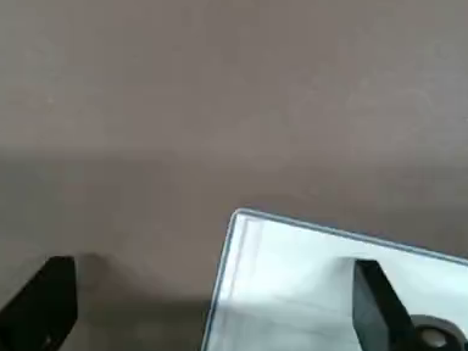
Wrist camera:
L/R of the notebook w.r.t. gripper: right
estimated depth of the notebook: 144 mm
